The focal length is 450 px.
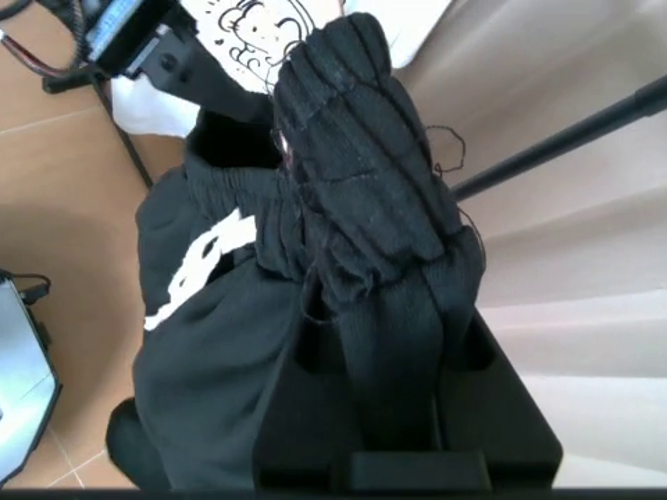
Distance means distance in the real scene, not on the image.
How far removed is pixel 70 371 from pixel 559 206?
1.139 m

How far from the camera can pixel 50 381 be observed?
86.1 cm

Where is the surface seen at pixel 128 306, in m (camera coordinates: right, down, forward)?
(-0.540, 0.148, 1.186)

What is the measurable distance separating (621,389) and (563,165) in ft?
1.285

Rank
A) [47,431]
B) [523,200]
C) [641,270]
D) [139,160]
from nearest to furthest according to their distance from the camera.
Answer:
[641,270]
[523,200]
[47,431]
[139,160]

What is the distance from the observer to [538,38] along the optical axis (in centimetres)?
60.6

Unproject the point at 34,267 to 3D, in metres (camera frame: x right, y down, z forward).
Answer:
(-0.737, 0.043, 1.104)

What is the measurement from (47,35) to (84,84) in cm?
16.9

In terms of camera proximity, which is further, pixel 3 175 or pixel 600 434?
pixel 3 175

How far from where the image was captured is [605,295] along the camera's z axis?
0.679 metres

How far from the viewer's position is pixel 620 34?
53.5cm

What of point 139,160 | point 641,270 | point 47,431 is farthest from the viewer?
point 139,160

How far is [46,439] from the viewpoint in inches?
40.90

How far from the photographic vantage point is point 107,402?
3.642 feet

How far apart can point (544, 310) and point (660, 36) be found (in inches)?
17.83

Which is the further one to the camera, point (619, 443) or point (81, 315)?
point (81, 315)

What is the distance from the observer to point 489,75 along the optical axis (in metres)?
0.690

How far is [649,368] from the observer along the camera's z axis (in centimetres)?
67.8

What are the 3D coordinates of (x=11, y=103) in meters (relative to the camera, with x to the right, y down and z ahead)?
(-0.831, -0.379, 1.157)

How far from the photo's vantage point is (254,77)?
2.533 ft

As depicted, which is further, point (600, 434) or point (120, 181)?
point (120, 181)

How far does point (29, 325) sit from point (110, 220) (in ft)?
1.355

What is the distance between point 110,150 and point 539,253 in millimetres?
1128
